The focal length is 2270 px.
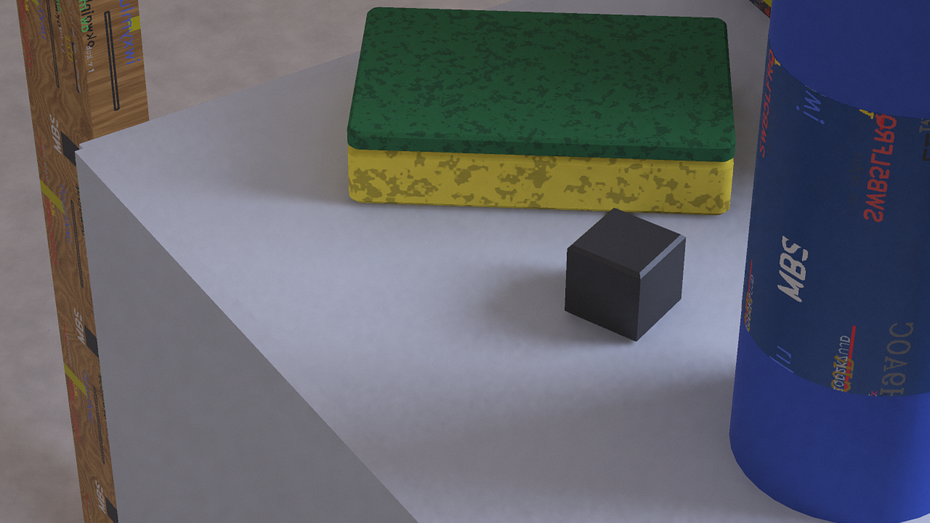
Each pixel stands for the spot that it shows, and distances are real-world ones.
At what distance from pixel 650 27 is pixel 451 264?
0.106 metres

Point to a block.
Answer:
(624, 274)

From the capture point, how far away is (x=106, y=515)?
7.304 ft

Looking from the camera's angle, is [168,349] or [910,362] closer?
[910,362]

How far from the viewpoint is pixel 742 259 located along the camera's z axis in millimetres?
621

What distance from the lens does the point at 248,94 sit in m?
0.687

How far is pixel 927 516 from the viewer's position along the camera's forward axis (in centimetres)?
53.9

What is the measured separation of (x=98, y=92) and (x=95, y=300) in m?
1.206

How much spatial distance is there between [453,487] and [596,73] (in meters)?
0.156

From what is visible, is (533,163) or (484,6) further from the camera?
(484,6)

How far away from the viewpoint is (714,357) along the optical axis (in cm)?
58.7

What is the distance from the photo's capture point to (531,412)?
56.9cm

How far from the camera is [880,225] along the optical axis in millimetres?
485

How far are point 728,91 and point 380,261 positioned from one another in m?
0.112

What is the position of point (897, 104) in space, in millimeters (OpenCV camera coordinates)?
(89, -32, 467)

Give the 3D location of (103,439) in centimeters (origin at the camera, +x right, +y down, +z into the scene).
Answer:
(-34.3, 16.9, 215.1)

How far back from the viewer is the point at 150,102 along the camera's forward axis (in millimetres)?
2954

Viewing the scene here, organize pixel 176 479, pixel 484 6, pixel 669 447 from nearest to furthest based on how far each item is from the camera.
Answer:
pixel 669 447 < pixel 176 479 < pixel 484 6
